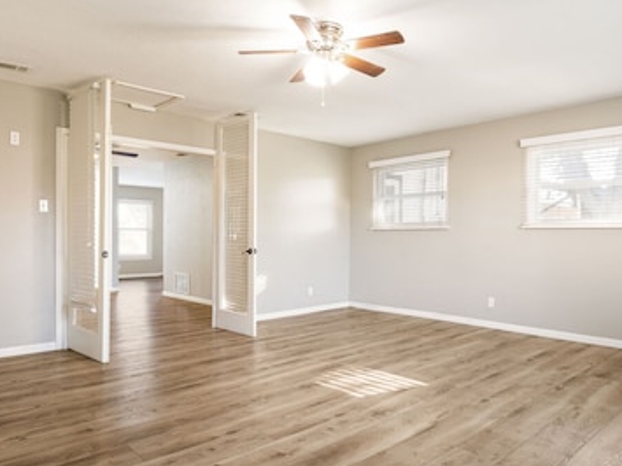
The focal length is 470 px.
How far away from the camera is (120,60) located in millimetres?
3782

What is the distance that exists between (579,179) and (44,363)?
18.2ft

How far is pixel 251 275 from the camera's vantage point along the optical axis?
17.1ft

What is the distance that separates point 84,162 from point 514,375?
4170 mm

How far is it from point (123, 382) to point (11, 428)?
0.91 m

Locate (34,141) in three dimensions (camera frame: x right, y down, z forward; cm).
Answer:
(-264, -89, 444)

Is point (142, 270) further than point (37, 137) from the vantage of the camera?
Yes

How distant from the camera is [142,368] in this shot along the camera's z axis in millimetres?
4031

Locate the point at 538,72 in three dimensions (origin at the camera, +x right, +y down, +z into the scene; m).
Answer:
(1.98, -1.40, 4.03)

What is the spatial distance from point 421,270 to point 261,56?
3.87 meters

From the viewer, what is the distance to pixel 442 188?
6.25 metres

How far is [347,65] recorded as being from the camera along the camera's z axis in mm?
3228

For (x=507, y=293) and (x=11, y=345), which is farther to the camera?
(x=507, y=293)

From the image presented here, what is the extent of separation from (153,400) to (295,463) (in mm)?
1332

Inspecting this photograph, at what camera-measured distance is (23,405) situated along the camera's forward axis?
124 inches

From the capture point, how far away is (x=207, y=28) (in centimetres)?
317

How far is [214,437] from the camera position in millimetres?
2690

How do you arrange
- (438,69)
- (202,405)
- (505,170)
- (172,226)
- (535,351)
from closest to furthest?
1. (202,405)
2. (438,69)
3. (535,351)
4. (505,170)
5. (172,226)

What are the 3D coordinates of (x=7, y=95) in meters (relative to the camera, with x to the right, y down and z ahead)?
(-2.80, -1.28, 4.28)

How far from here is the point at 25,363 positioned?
13.6 feet

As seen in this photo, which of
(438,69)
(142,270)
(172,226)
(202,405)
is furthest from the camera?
(142,270)

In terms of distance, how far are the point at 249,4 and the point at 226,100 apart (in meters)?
2.17

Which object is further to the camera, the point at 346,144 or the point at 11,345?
the point at 346,144
